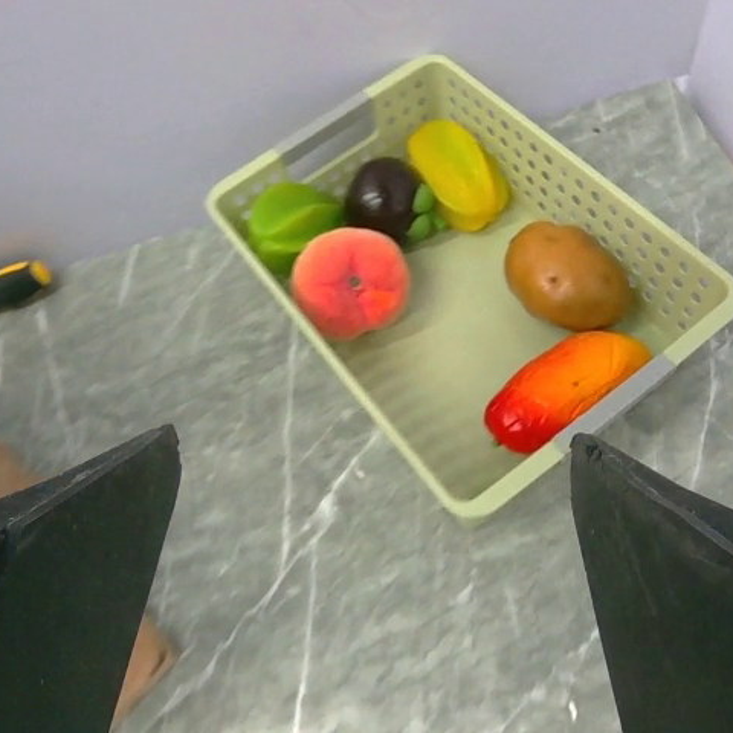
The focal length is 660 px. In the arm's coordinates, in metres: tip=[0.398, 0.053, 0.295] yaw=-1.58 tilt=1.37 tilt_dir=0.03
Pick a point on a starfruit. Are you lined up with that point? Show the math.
Starfruit: at (457, 168)
Where the gripper would land, going straight down: (466, 619)
Error right in the picture ≈ 0.011 m
Error up in the picture ≈ 0.301 m
Picture right, in the arm's axes = (cos(yaw), sin(yaw)) = (cos(-1.58), sin(-1.58)) = (-0.009, -1.000)
Picture up, in the arm's axes = (-sin(yaw), cos(yaw)) = (1.000, -0.009)
Move = error right × picture right + error up × picture up = 0.011 × (-0.009, -1.000) + 0.301 × (1.000, -0.009) = (0.301, -0.014) m
New position = tip + move = (0.398, 0.053) + (0.301, -0.014) = (0.699, 0.039) m
Length of the move = √(0.301² + (-0.014)²) = 0.301 m
Lined up (within 0.02 m)? 0.301 ≥ 0.02, so no
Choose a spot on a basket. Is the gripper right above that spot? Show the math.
Basket: at (425, 367)
Where the gripper would land, going straight down: (466, 619)
Error right in the picture ≈ -0.021 m
Error up in the picture ≈ 0.167 m
Picture right, in the arm's axes = (cos(yaw), sin(yaw)) = (cos(-1.58), sin(-1.58)) = (-0.009, -1.000)
Picture up, in the arm's axes = (-sin(yaw), cos(yaw)) = (1.000, -0.009)
Move = error right × picture right + error up × picture up = -0.021 × (-0.009, -1.000) + 0.167 × (1.000, -0.009) = (0.167, 0.019) m
New position = tip + move = (0.398, 0.053) + (0.167, 0.019) = (0.565, 0.072) m
Length of the move = √(0.167² + 0.019²) = 0.168 m
Lined up (within 0.02 m)? 0.168 ≥ 0.02, so no
